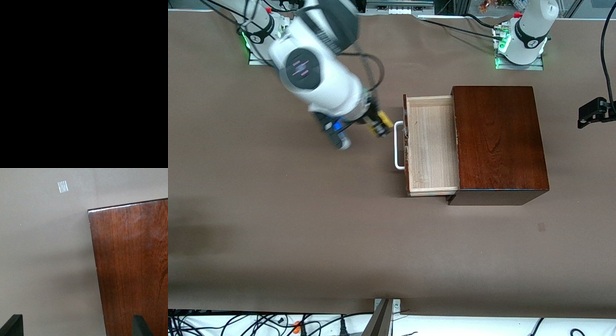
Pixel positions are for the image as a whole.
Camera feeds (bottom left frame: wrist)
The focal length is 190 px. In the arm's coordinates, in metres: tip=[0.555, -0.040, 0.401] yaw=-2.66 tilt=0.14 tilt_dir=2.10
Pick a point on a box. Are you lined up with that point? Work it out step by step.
Box: pixel (160, 271)
Where the gripper would land: (85, 239)
Gap right in the image ≈ 0.150 m
Gap up in the image ≈ -0.030 m
Image right, in the arm's axes = (cos(yaw), sin(yaw)) = (cos(-2.66), sin(-2.66)) = (-0.886, -0.463)
Image up, in the arm's axes = (-sin(yaw), cos(yaw)) = (0.463, -0.886)
Move = gap right × image right + gap up × image up = 0.150 × (-0.886, -0.463) + (-0.030) × (0.463, -0.886) = (-0.147, -0.043) m
Goal = tip + move = (0.555, -0.040) + (-0.147, -0.043) = (0.408, -0.083) m
Length of the move = √((-0.147)² + (-0.043)²) = 0.153 m
Lined up (within 0.02 m)? 0.153 ≥ 0.02, so no
